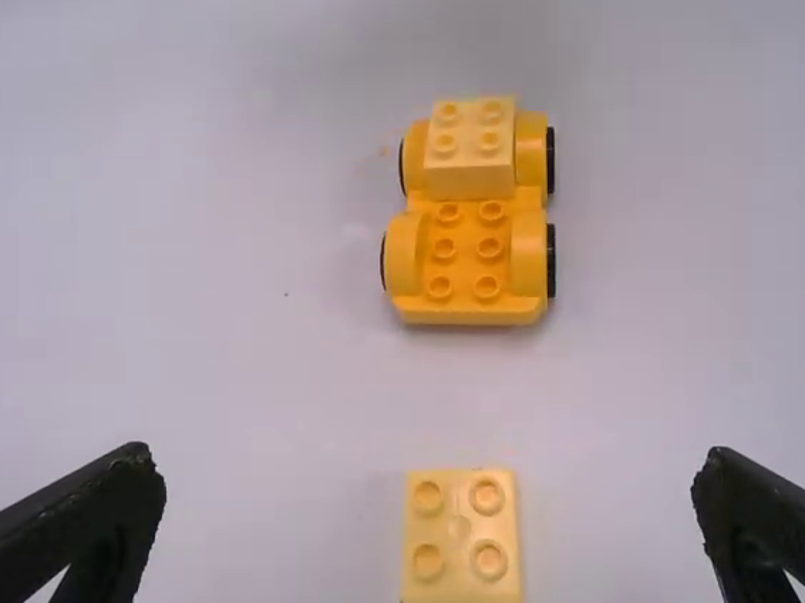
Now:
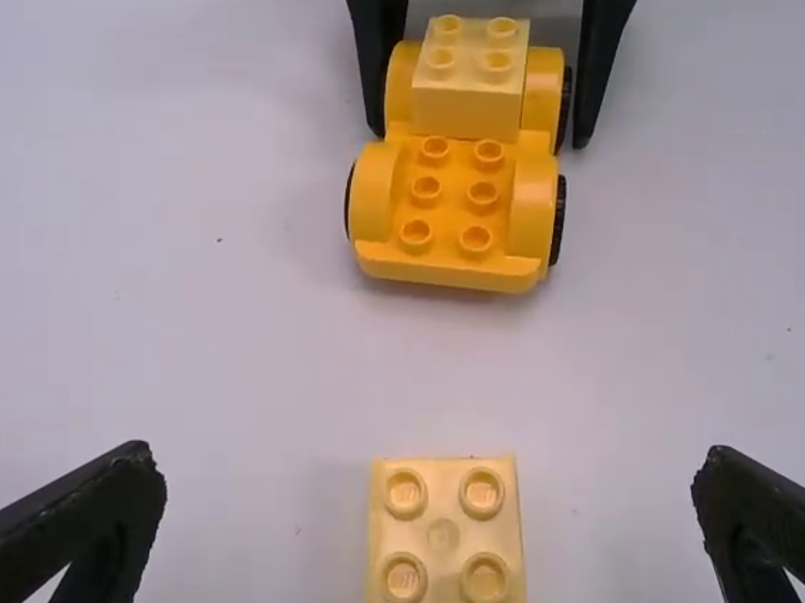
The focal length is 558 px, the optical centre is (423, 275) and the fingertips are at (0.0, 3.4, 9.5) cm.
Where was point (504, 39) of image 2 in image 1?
[493, 119]
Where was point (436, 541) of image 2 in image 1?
[452, 532]
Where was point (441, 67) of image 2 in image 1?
[445, 150]
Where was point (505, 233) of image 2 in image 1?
[509, 279]
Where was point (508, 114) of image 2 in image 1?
[504, 178]
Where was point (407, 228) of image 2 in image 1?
[432, 283]
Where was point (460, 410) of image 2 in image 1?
[476, 429]
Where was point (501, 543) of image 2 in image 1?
[501, 533]
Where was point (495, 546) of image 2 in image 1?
[497, 535]
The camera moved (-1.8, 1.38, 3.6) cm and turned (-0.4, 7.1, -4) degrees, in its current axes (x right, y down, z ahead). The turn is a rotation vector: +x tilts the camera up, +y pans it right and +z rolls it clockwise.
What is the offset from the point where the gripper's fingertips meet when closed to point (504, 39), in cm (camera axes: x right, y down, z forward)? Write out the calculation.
In image 1: (493, 119)
Lens distortion: small
Without the rotation = (493, 119) rotated by (0.4, -7.1, 4) degrees = (434, 119)
Parallax in y = 119 - 39 = 80 px
Pixels from centre = 119 - 275 = -156 px
Depth = (focal length * move down - pixels from centre * move ahead) / parallax = (558 * 1.38 - (-156) * 3.6) / 80 = (770.04 - (-561.6)) / 80 = 1331.64 / 80 = 16.6 cm
Right of the camera = (x - centre x) * depth / focal length = (504 - 423) * 16.6 / 558 = 2.4 cm
Down from the camera = (y - centre y) * depth / focal length = (39 - 275) * 16.6 / 558 = -7.0 cm
From the fingertips = (right, down, depth) - fingertips = (2.4, -7.0, 16.6) - (0.0, 3.4, 9.5) = (2.4, -10.4, 7.1) cm
Would the fingertips close on that exact spot? no
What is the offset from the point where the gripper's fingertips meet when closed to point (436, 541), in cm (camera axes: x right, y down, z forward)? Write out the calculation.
In image 1: (452, 532)
Lens distortion: small
Without the rotation = (452, 532) rotated by (0.4, -7.1, 4) degrees = (365, 527)
Parallax in x = 365 - 436 = -71 px
Pixels from centre = 365 - 423 = -58 px
Depth = (focal length * move right - pixels from centre * move ahead) / parallax = (558 * (-1.8) - (-58) * 3.6) / (-71) = (-1004.4 - (-208.8)) / (-71) = -795.6 / (-71) = 11.2 cm
Right of the camera = (x - centre x) * depth / focal length = (436 - 423) * 11.2 / 558 = 0.3 cm
Down from the camera = (y - centre y) * depth / focal length = (541 - 275) * 11.2 / 558 = 5.3 cm
From the fingertips = (right, down, depth) - fingertips = (0.3, 5.3, 11.2) - (0.0, 3.4, 9.5) = (0.3, 1.9, 1.7) cm
Would the fingertips close on that exact spot? no
